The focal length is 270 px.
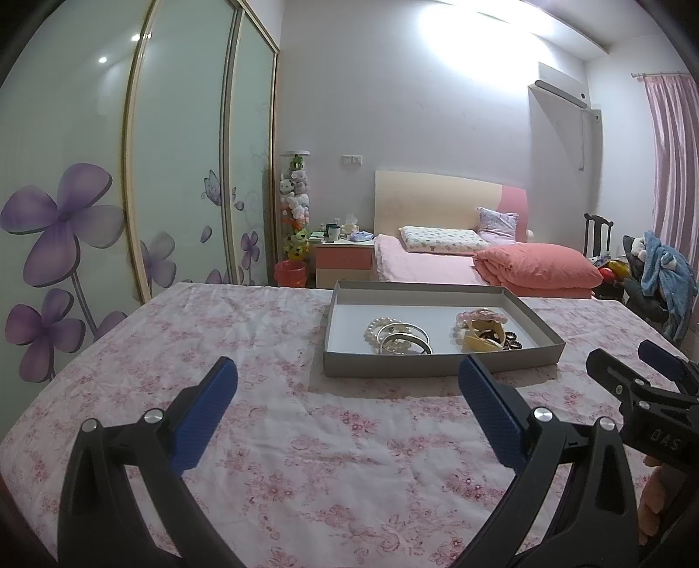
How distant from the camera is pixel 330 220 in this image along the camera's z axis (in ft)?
7.523

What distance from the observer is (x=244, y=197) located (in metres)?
1.655

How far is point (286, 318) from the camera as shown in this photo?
0.411m

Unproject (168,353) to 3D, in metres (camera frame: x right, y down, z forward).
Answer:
(-0.246, 0.093, 0.298)

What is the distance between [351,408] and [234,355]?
16.6 centimetres

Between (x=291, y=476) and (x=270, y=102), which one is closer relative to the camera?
(x=291, y=476)

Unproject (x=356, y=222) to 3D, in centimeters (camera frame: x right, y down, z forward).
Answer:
(5.9, -50.3, 213.2)

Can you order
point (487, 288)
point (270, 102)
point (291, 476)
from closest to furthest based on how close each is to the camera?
point (291, 476)
point (487, 288)
point (270, 102)

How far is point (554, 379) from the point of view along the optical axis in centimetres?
25.7

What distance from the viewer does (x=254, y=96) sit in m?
1.524

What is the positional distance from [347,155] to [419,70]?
3.559 feet

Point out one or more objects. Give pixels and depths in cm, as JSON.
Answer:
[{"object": "grey shallow tray", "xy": [437, 366], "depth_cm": 27.8}, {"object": "cream hair clip", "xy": [481, 338], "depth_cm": 31.7}]

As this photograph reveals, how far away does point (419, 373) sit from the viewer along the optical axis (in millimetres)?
283

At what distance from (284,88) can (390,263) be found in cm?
183.4

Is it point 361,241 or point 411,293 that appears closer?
point 411,293

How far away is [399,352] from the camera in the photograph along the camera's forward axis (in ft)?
1.076

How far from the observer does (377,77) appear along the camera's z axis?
5.963ft

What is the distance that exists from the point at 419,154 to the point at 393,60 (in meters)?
0.956
